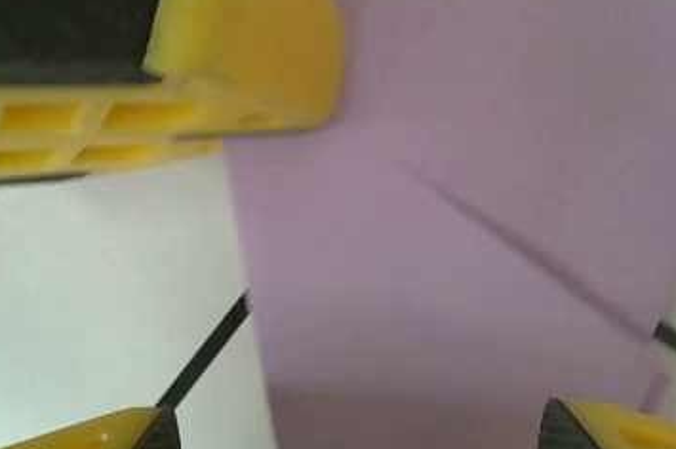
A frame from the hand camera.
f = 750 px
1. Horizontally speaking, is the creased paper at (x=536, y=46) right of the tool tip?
Yes
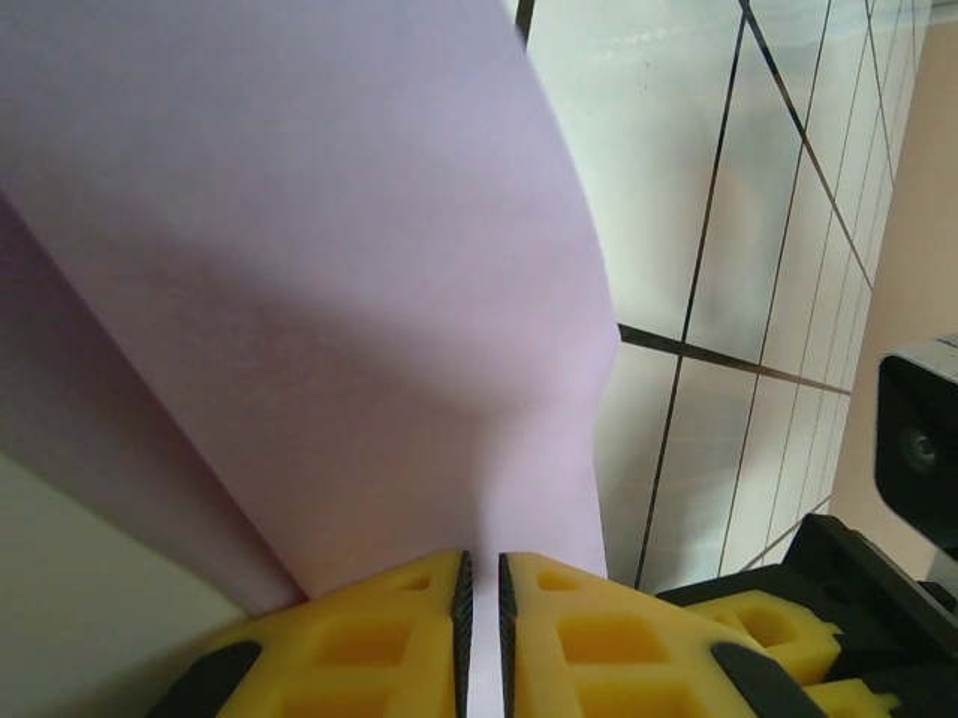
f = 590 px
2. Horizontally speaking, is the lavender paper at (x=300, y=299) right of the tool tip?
No
